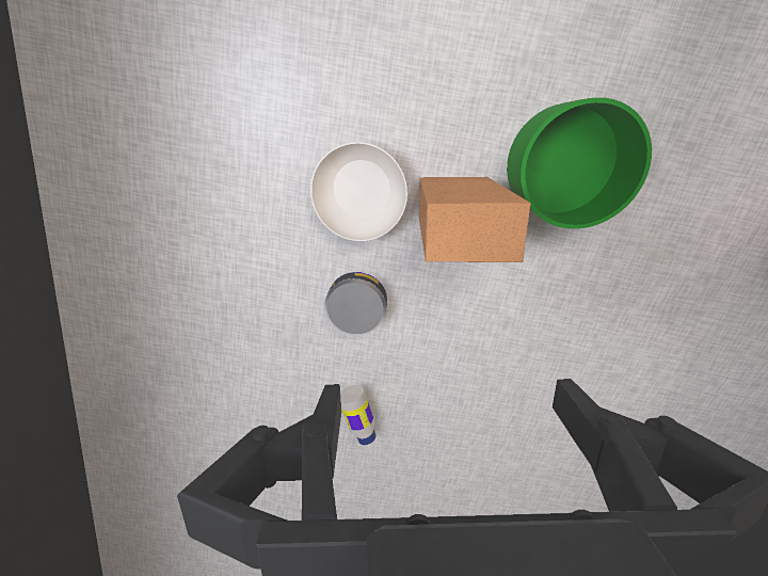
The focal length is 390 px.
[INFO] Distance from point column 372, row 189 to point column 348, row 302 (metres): 0.151 m
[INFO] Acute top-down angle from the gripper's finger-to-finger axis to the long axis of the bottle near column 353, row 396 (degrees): 75 degrees
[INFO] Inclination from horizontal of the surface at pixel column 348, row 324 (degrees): 0 degrees
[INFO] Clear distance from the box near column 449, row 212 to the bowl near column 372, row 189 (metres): 0.016 m
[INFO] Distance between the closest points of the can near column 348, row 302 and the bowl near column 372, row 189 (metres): 0.054 m
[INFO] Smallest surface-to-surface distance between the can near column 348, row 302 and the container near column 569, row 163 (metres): 0.207 m
